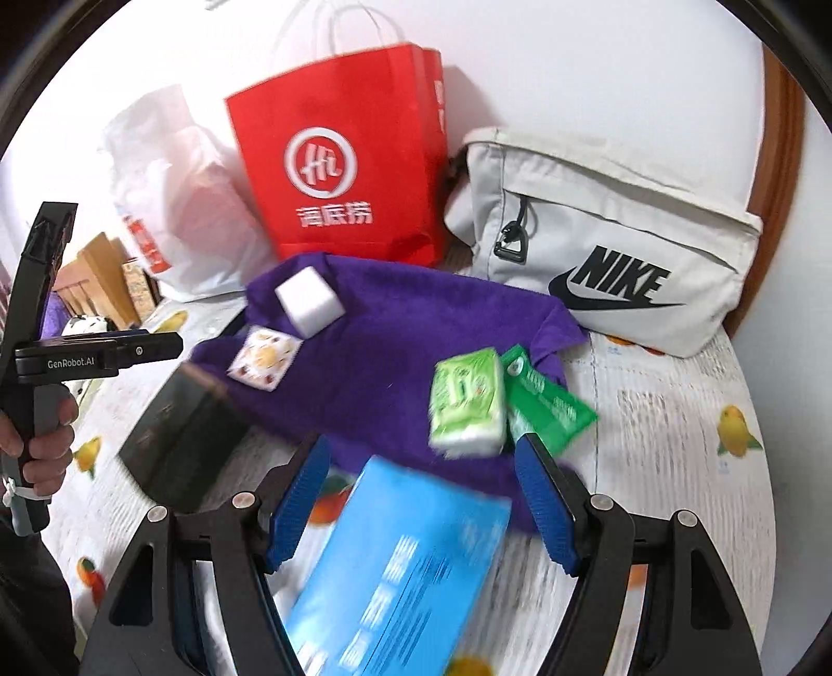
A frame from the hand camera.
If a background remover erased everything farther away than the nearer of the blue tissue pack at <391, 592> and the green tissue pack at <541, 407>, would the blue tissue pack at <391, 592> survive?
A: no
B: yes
B
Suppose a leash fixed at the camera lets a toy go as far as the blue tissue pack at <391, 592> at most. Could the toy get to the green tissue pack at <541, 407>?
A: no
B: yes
A
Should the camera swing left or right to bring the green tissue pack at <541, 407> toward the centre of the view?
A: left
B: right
B
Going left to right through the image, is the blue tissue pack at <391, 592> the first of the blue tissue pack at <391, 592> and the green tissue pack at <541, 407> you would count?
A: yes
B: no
A
